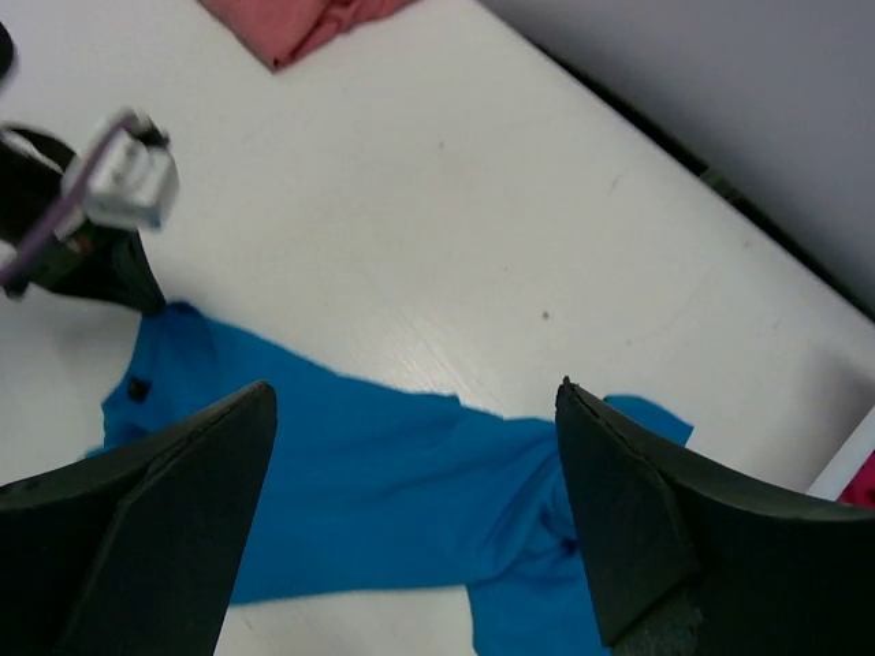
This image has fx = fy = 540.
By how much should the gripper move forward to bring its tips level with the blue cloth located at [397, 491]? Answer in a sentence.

It's 0.081 m.

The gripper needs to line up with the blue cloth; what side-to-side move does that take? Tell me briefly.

Estimate: 0.025 m to the left.

